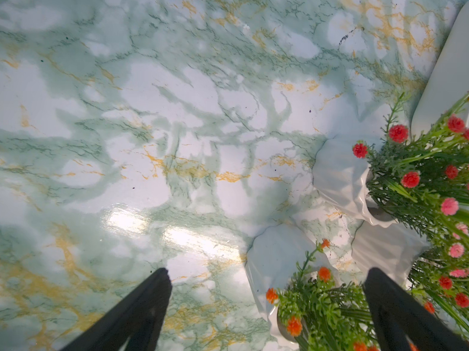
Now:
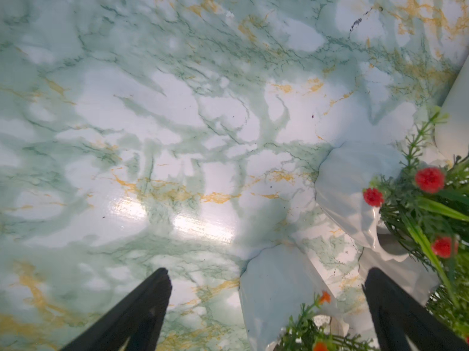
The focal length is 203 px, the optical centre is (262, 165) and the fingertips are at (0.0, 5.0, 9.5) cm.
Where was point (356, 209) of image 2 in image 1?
[348, 181]
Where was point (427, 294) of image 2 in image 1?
[410, 261]
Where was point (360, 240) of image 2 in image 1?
[352, 211]
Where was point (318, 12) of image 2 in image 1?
[314, 28]
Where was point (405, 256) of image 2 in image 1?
[390, 222]
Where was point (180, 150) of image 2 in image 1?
[202, 133]
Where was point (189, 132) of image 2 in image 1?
[210, 118]
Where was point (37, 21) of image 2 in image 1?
[100, 23]
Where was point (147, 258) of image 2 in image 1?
[167, 229]
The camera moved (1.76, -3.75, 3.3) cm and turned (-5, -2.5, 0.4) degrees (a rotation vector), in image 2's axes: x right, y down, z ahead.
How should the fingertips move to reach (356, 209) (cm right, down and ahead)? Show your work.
Same point in image 1: (348, 181)
Lens distortion: small
Without the rotation = (348, 181) rotated by (5, 2.5, -0.4) degrees = (358, 163)
Parallax in y = 163 - 209 = -46 px
Pixels from centre = 163 - 165 = -2 px
Depth = (focal length * move down - pixels from centre * move ahead) / parallax = (203 * (-3.75) - (-2) * 3.3) / (-46) = (-761.25 - (-6.6)) / (-46) = -754.65 / (-46) = 16.4 cm
Right of the camera ≈ 7.6 cm
Down from the camera ≈ 3.4 cm
Offset = (right, down, depth) - fingertips = (7.6, 3.4, 16.4) - (0.0, 5.0, 9.5) = (7.6, -1.6, 6.9) cm
Between the fingers? no
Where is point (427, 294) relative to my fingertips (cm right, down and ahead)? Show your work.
Same point in image 1: (410, 261)
Lens distortion: small
Without the rotation = (410, 261) rotated by (5, 2.5, -0.4) degrees = (419, 242)
Parallax in y = 242 - 294 = -52 px
Pixels from centre = 242 - 165 = 77 px
Depth = (focal length * move down - pixels from centre * move ahead) / parallax = (203 * (-3.75) - 77 * 3.3) / (-52) = (-761.25 - 254.1) / (-52) = -1015.35 / (-52) = 19.5 cm
Right of the camera ≈ 15.8 cm
Down from the camera ≈ 11.7 cm
Offset = (right, down, depth) - fingertips = (15.8, 11.7, 19.5) - (0.0, 5.0, 9.5) = (15.8, 6.7, 10.0) cm
Between the fingers? no
